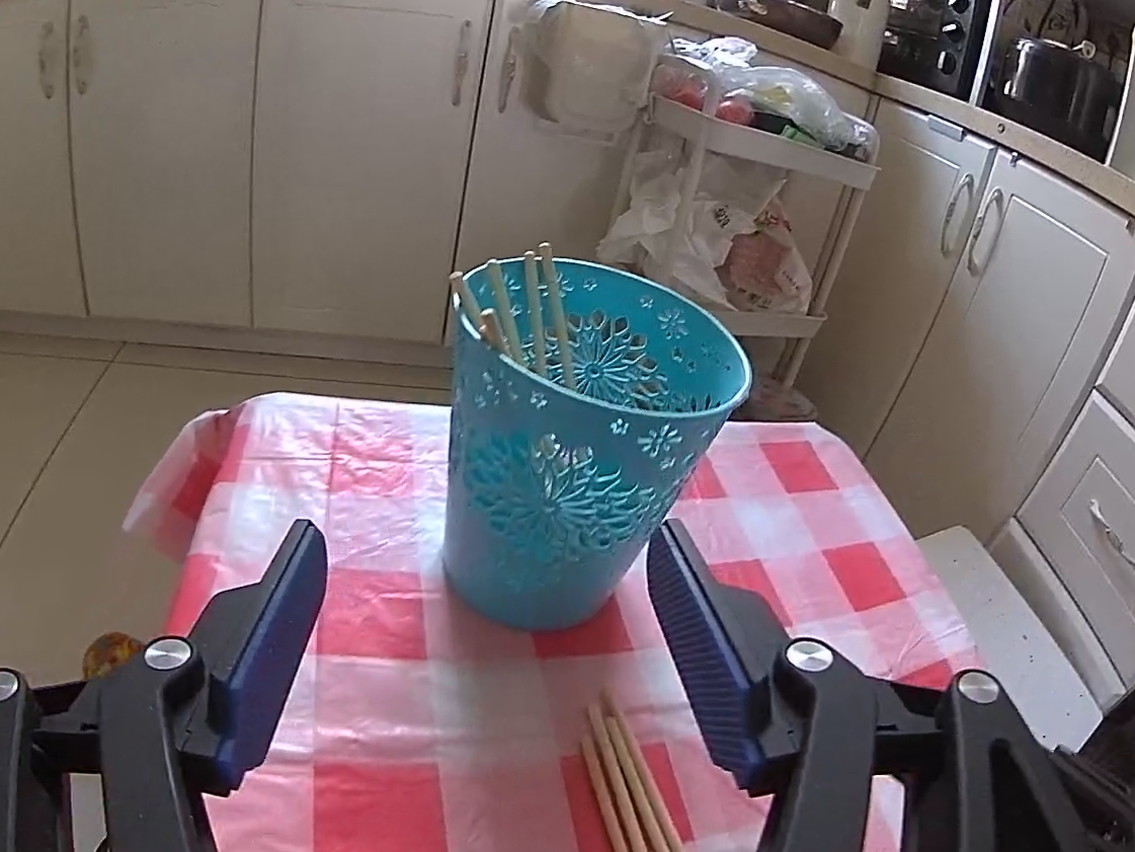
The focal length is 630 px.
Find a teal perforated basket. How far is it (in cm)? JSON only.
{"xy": [569, 463], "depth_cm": 23.2}
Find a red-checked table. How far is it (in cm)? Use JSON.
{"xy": [385, 806], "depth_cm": 21.3}
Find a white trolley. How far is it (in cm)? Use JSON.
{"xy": [749, 200], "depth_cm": 80.6}
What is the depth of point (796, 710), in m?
0.07
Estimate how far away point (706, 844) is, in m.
0.21
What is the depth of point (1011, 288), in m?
0.66
